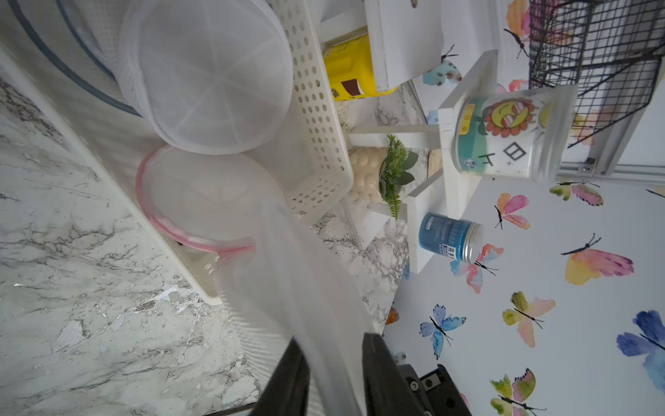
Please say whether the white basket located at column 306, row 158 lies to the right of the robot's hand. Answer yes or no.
no
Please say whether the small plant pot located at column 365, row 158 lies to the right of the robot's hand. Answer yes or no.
yes
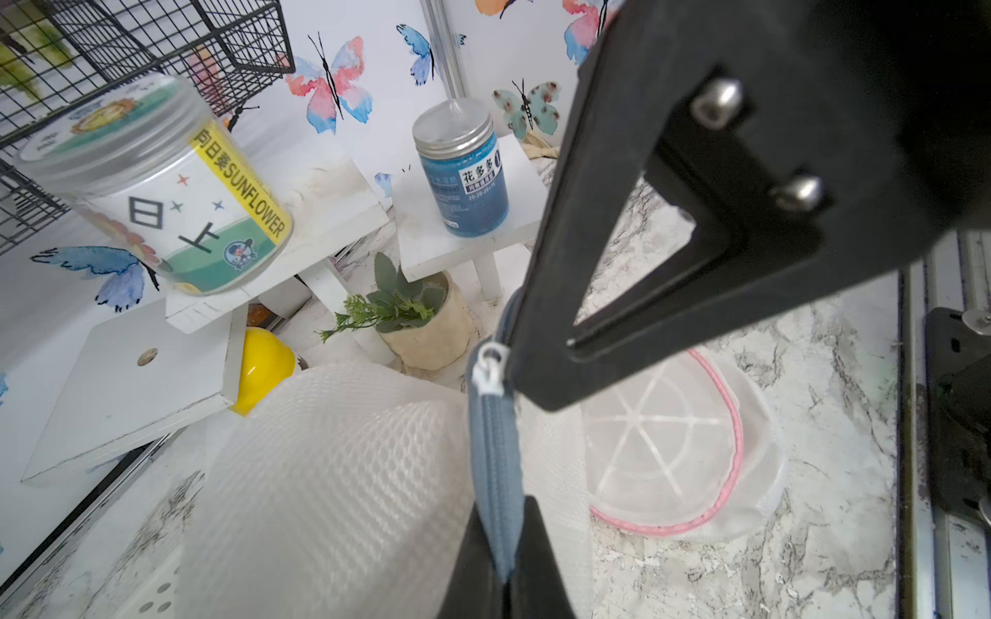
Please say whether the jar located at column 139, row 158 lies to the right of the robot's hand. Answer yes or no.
no
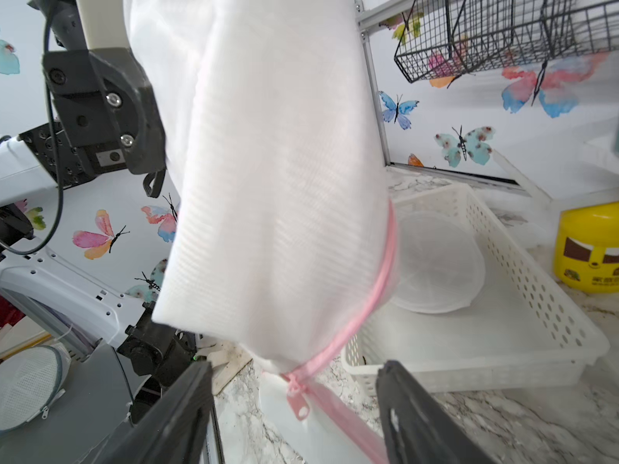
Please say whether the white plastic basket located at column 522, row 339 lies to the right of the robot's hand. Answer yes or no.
yes
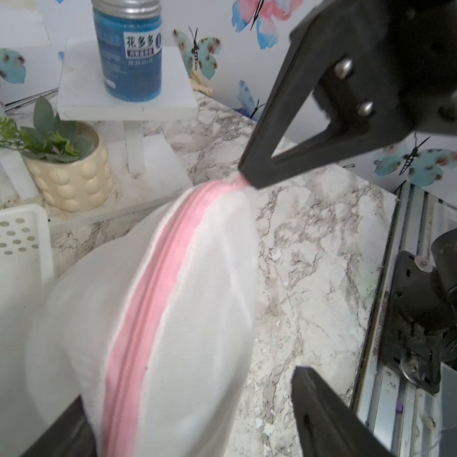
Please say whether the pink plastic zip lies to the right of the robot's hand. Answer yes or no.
no
